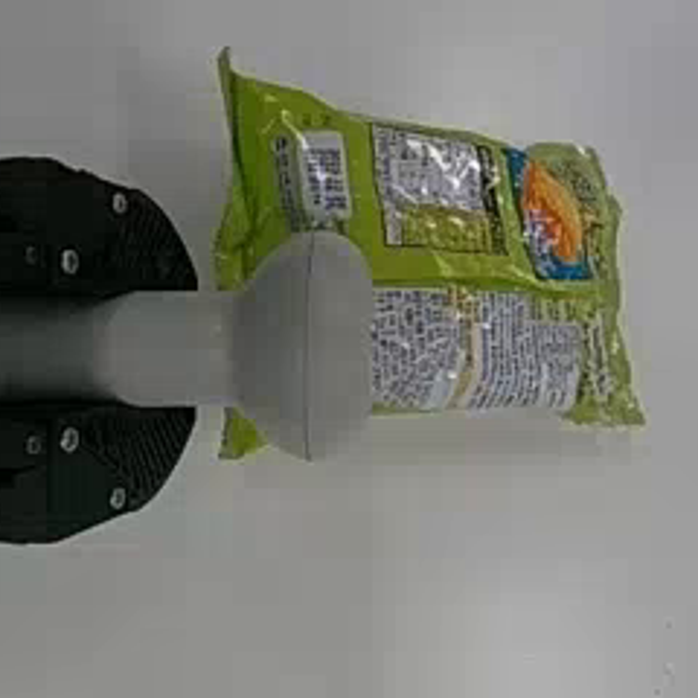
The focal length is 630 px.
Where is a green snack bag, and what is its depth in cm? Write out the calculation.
Pixel: (481, 219)
Edge pixels: (420, 411), (436, 129)
Size in the image = √((436 − 420)² + (411 − 129)²) = 282 px
True size ≈ 13.0 cm
Distance from the camera = focal length × true size ÷ size in the image = 630 × 13.0 ÷ 282 = 29.0 cm
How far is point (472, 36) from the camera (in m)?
0.396
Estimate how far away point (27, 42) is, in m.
0.267
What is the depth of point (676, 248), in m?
0.440
